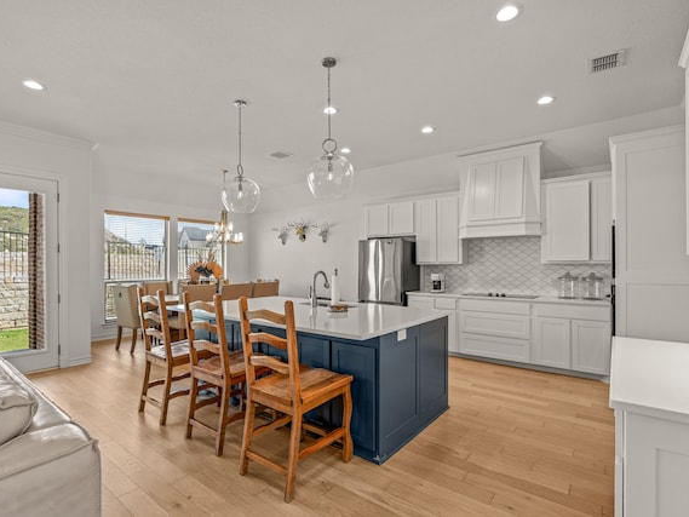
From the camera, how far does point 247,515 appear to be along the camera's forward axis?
1.89m

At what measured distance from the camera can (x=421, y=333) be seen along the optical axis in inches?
110

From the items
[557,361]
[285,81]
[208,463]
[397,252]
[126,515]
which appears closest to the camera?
[126,515]

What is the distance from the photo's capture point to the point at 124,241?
6348 mm

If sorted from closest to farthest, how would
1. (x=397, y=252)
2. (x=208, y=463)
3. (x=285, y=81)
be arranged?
(x=208, y=463), (x=285, y=81), (x=397, y=252)

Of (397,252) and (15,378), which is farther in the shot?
(397,252)

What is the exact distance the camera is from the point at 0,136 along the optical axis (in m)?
4.03

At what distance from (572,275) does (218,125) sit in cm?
460

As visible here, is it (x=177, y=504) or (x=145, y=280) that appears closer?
(x=177, y=504)

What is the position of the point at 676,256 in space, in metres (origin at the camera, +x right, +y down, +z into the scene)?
(2.47, -0.02, 2.78)

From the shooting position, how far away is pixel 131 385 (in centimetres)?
383

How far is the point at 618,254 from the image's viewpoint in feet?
9.84

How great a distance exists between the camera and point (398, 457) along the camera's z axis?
2.44 metres

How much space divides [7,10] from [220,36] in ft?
3.98

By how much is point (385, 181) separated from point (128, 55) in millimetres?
4056

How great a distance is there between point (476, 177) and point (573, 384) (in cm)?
266

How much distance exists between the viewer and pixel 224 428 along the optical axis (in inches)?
97.5

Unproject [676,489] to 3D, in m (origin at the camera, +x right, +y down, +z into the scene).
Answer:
(1.01, 0.70, 1.13)

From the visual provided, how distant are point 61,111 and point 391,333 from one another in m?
3.92

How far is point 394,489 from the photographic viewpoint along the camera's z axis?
2.10 meters

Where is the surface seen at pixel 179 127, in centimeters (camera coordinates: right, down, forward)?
(-184, -147, 413)

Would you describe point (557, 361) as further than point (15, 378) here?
Yes

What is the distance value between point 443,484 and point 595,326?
9.47 feet
